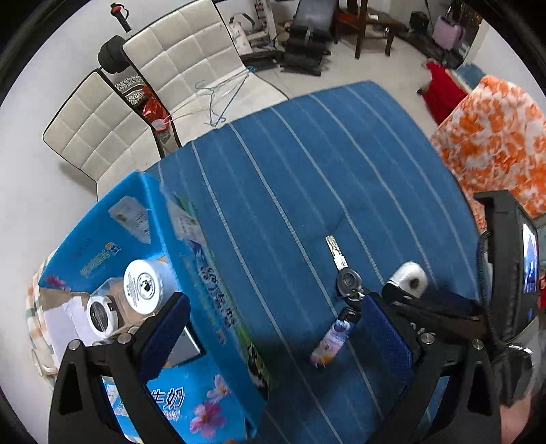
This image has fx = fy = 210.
Camera distance of the spot at pixel column 335, row 169? Measure in cm. A rough figure will do. -> 25 centimetres
the depth at the blue striped cloth located at column 307, row 171? Measure in cm. A rough figure will do. -> 25 centimetres
depth check: the spot at pixel column 148, row 357 vs the spot at pixel column 196, row 252, which is farther -> the spot at pixel column 196, row 252
the depth at the grey block located at column 186, row 345? Measure in cm. A rough figure will do. -> 19 centimetres
Is the separation between the spot at pixel column 262, row 265 and the camera under 13 centimetres? -> no
distance camera the spot at pixel column 374, row 305
Measure in cm. A rough figure will do. -> 9 centimetres
need distance the blue striped cloth located at column 307, row 171 to the grey block located at column 186, row 345
Measure in cm. A rough figure will do. -> 25 centimetres
please estimate depth for the spot at pixel column 343, row 366
Measure in cm. A rough figure will do. -> 20 centimetres
